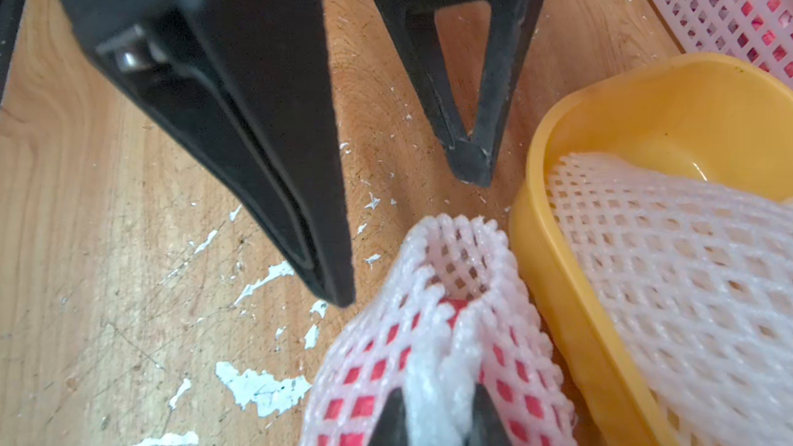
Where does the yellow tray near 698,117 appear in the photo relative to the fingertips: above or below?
above
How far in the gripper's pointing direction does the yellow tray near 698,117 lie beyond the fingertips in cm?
16.5
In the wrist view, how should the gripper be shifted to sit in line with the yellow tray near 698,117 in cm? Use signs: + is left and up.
-14.8, +0.9
